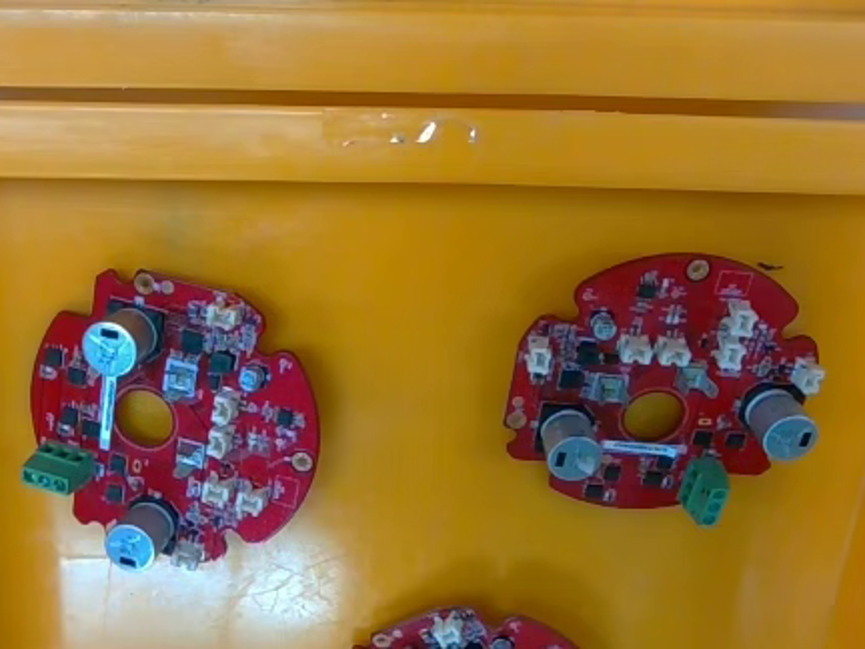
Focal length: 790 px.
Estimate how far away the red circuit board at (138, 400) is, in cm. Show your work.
Physical size ≈ 9.1 cm
Edge pixels: (37, 359), (313, 471)
Apparent size = √((313 − 37)² + (471 − 359)²) = 298 px
Distance from the camera = focal length × physical size / apparent size = 790 × 9.1 / 298 = 24.1 cm
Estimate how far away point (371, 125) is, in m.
0.156
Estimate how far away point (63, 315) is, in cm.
23.3
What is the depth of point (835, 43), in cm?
15.3
